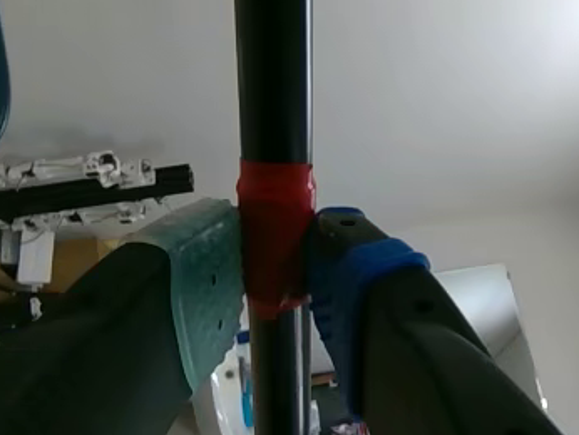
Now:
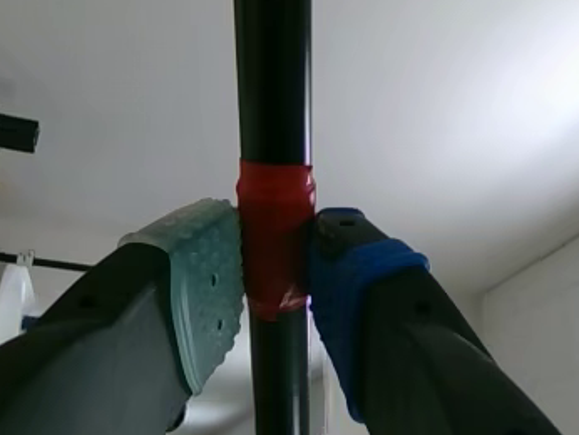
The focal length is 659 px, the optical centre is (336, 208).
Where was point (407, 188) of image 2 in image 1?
[531, 109]
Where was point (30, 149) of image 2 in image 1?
[191, 189]
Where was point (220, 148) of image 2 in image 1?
[344, 133]
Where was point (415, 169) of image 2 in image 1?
[531, 88]
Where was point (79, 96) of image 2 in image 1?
[213, 131]
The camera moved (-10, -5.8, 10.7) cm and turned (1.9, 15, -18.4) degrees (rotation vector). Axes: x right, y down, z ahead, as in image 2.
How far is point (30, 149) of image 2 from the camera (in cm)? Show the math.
Same point in image 1: (191, 189)
Lens distortion: small
With the camera's turn undone = (191, 189) rotated by (-1.9, -15, 18.4) degrees = (10, 131)
Parallax in x = 10 - 30 = -20 px
Pixels from centre = 10 - 336 = -326 px
Depth = (focal length * move right - pixels from centre * move ahead) / parallax = (659 * (-10) - (-326) * 10.7) / (-20) = (-6590 - (-3488.2)) / (-20) = -3101.8 / (-20) = 155.1 cm
